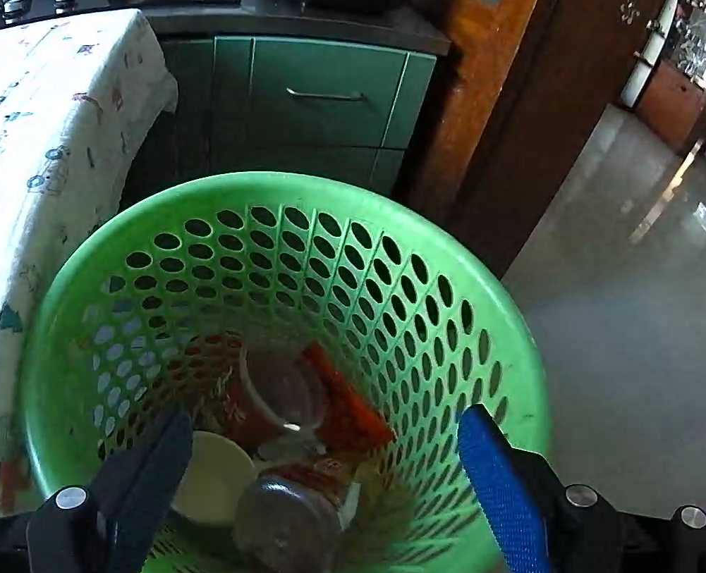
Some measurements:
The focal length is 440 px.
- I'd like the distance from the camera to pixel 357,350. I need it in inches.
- approx. 14.1 inches
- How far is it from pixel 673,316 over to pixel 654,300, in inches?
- approx. 5.5 inches
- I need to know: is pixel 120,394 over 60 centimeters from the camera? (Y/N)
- N
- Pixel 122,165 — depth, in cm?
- approx. 38.2 centimeters
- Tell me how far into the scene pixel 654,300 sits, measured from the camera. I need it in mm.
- approx. 1660 millimeters
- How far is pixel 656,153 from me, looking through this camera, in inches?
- approx. 126.3 inches
